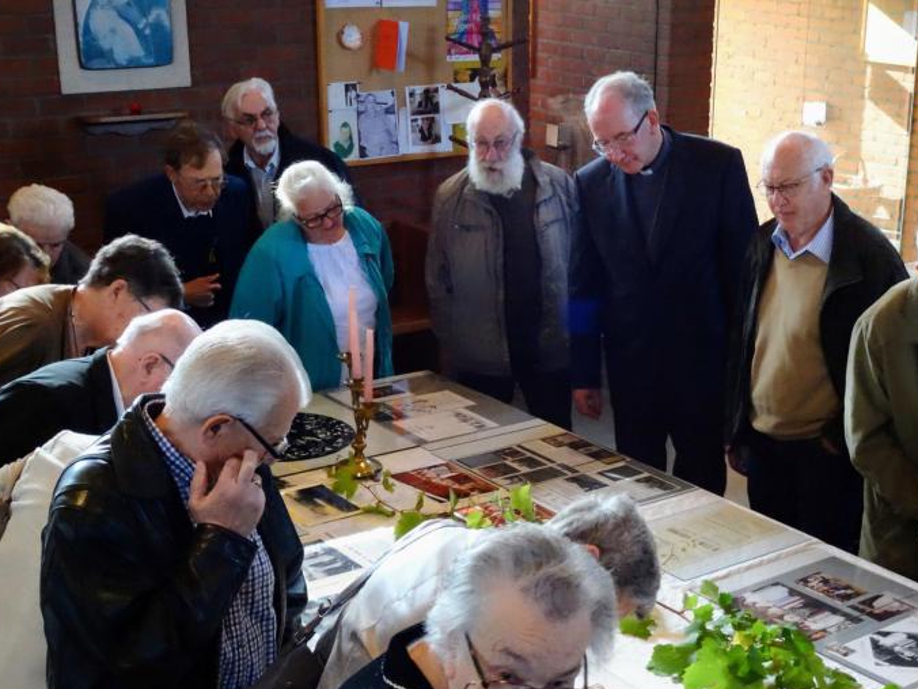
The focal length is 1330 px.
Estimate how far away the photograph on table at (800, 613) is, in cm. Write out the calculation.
Opposite edges: (738, 594), (862, 619)
Physical span: about 26.7 cm
Span in pixels = sqrt((862 - 738)^2 + (619 - 594)^2) = 126 px
Depth = focal length * physical span / span in pixels = 1330 * 26.7 / 126 = 281.8 cm
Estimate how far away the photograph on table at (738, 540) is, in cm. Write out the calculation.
Opposite edges: (665, 573), (796, 531)
Physical span: about 33.1 cm
Span in pixels = sqrt((796 - 665)^2 + (573 - 531)^2) = 138 px
Depth = focal length * physical span / span in pixels = 1330 * 33.1 / 138 = 319.0 cm
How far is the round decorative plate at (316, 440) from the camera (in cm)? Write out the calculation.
Opposite edges: (286, 437), (353, 437)
Physical span: about 19.3 cm
Span in pixels = 353 - 286 = 67 px
Depth = focal length * physical span / span in pixels = 1330 * 19.3 / 67 = 383.1 cm
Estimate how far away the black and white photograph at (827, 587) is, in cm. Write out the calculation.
Opposite edges: (797, 580), (866, 593)
Physical span: about 15.4 cm
Span in pixels = sqrt((866 - 797)^2 + (593 - 580)^2) = 70 px
Depth = focal length * physical span / span in pixels = 1330 * 15.4 / 70 = 292.6 cm
